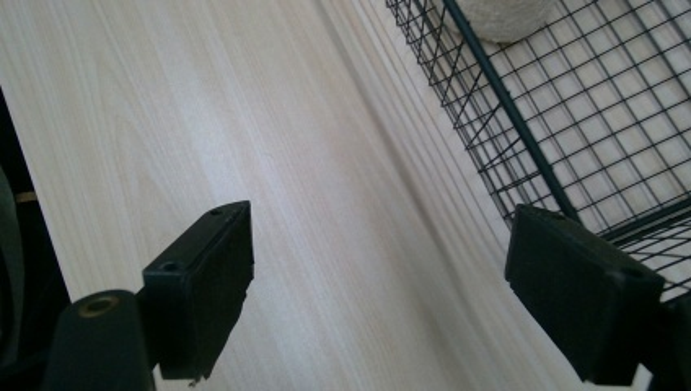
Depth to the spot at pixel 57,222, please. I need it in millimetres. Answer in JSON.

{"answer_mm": 216}

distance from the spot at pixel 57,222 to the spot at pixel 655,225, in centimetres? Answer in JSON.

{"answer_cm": 32.9}

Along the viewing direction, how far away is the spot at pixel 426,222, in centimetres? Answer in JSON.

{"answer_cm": 18.5}

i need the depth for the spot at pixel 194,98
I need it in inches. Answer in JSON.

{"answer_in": 8.4}

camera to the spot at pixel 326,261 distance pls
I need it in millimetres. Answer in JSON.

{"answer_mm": 190}

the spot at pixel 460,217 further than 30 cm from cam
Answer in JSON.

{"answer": false}

